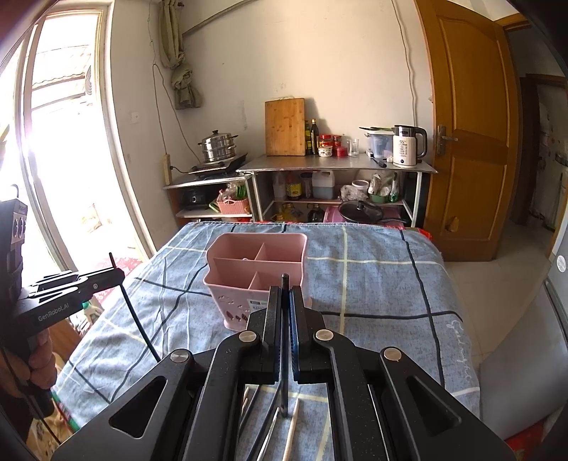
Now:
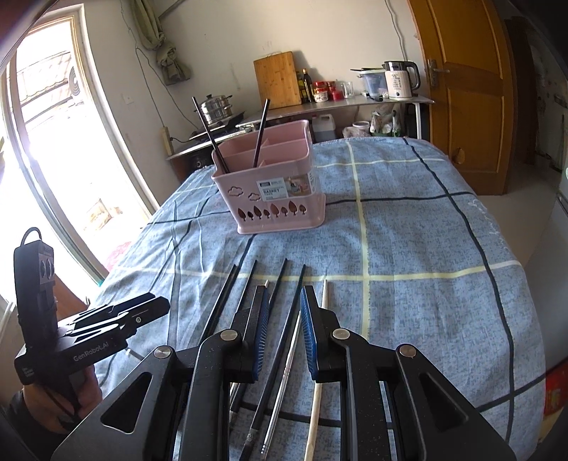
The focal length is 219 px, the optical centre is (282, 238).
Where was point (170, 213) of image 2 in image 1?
[160, 275]
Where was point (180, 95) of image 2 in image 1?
[188, 123]
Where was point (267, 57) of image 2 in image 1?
[279, 100]
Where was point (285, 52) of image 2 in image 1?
[298, 98]
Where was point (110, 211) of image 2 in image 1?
[101, 219]
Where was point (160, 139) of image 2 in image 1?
[160, 166]
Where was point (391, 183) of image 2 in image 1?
[377, 295]
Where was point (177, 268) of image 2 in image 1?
[164, 349]
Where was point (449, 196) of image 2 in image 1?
[430, 317]
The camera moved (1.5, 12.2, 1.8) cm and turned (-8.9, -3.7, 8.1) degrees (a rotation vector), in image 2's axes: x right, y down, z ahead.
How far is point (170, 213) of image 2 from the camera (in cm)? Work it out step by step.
In image 1: (160, 275)
Lens distortion: too large to triangulate
Depth ≈ 51.6 cm
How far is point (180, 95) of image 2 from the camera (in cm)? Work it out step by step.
In image 1: (188, 123)
Lens distortion: too large to triangulate
Depth ≈ 147.5 cm
